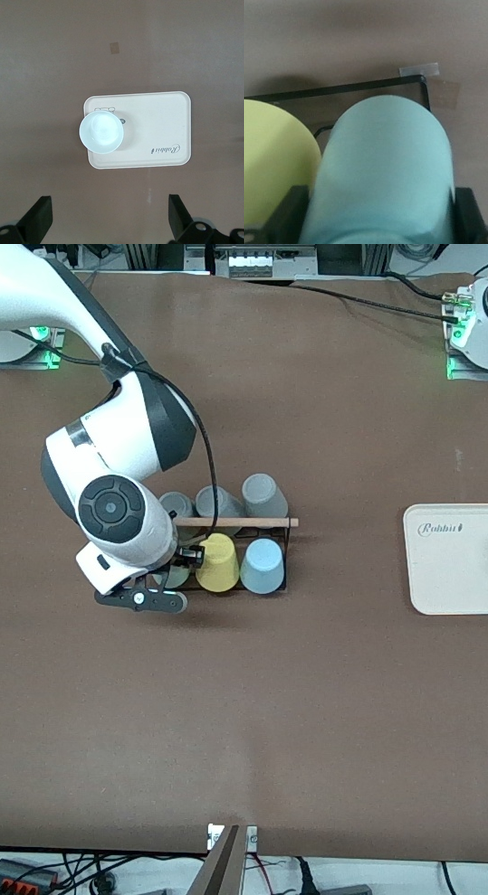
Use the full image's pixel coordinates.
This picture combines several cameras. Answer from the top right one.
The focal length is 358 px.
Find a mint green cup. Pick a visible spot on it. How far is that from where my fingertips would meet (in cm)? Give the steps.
Where the fingertips would meet: at (384, 203), depth ≈ 16.4 cm
Mint green cup: at (377, 202), depth ≈ 12.5 cm
Ahead = object depth - fingertip depth = 12.5 - 16.4 = -3.9 cm
Right of the fingertips ≈ 0.0 cm
Down from the fingertips ≈ -1.5 cm
Total distance = √(ahead² + right² + down²) = √((-3.9)² + 0.0² + (-1.5)²) = 4.2 cm
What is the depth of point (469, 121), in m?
0.29
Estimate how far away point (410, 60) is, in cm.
27.7
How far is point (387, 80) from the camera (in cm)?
28.1
